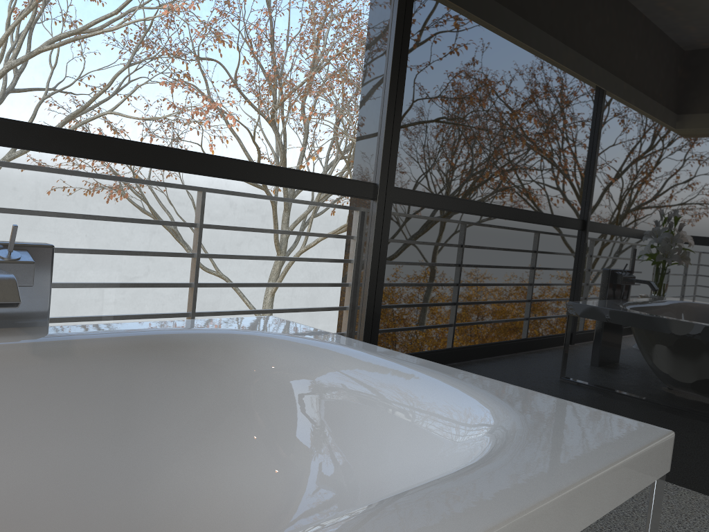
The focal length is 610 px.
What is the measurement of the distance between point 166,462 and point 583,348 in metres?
1.76

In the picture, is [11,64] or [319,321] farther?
[11,64]

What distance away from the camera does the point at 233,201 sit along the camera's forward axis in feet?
14.5

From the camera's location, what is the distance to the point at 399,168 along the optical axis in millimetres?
3309

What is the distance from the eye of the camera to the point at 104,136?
2.26 meters

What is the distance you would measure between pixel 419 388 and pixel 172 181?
3.09 metres

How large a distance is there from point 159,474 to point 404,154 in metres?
2.19

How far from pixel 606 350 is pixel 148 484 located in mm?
1840

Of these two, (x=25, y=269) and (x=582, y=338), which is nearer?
(x=25, y=269)

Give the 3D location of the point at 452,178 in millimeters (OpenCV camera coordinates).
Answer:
(490, -407, 3068)

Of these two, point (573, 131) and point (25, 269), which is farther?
point (573, 131)

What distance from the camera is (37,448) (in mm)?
1394

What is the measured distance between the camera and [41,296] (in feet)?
5.41

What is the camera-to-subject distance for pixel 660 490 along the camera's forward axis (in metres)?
1.23

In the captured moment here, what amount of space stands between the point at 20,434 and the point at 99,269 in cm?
254

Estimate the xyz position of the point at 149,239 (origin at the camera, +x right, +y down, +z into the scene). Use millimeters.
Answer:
(-1316, -132, 3948)

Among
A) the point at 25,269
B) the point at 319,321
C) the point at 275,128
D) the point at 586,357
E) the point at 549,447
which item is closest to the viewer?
the point at 549,447

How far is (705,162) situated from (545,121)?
687mm

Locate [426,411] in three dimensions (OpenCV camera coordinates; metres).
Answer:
(0.17, 0.35, 1.43)

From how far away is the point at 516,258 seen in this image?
9.21 feet

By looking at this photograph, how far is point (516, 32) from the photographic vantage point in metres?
2.84

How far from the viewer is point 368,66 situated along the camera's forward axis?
7.83m

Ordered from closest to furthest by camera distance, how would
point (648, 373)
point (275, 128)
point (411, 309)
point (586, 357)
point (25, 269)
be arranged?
point (25, 269) < point (648, 373) < point (586, 357) < point (411, 309) < point (275, 128)
